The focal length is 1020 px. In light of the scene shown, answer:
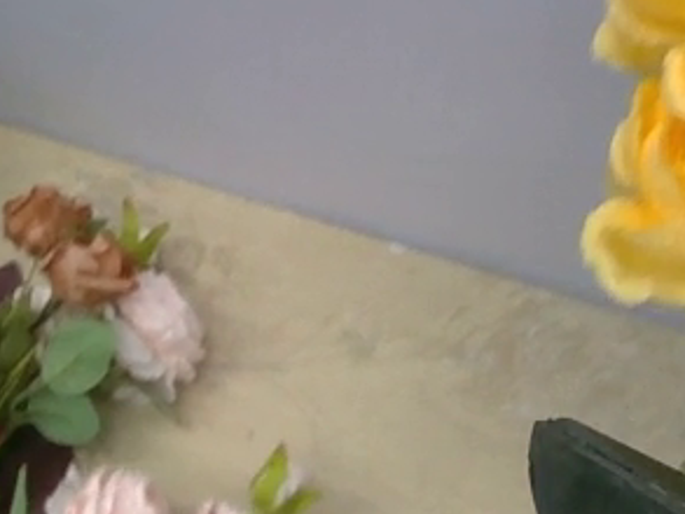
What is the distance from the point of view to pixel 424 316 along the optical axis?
0.587 metres

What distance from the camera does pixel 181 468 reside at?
55.5 cm

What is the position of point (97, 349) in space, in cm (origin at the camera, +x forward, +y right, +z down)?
(53.1, -13.0, 4.8)

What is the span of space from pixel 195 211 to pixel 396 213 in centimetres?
14.0

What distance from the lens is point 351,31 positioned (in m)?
0.492

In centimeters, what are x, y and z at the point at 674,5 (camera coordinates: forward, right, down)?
(20.1, 6.4, -4.9)

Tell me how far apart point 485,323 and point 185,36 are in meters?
0.231

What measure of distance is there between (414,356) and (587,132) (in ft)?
0.542

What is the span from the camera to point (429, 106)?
20.08 inches

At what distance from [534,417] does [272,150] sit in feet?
0.691

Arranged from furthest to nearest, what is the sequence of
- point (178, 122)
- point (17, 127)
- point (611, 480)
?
point (17, 127) > point (178, 122) > point (611, 480)

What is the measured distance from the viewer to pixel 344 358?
57.8 centimetres

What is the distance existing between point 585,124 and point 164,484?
0.942 feet

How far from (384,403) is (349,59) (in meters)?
0.186

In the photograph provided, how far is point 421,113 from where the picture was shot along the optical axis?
20.35 inches

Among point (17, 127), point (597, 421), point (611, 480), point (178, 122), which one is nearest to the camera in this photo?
point (611, 480)

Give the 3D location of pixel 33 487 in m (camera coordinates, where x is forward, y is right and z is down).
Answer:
(0.556, -0.171, 0.127)

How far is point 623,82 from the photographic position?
1.455 feet

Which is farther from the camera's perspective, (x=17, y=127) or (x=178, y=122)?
(x=17, y=127)

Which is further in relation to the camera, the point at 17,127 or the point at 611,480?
the point at 17,127

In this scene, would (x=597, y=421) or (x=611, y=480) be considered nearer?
(x=611, y=480)

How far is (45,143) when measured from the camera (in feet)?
2.315

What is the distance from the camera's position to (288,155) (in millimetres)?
597
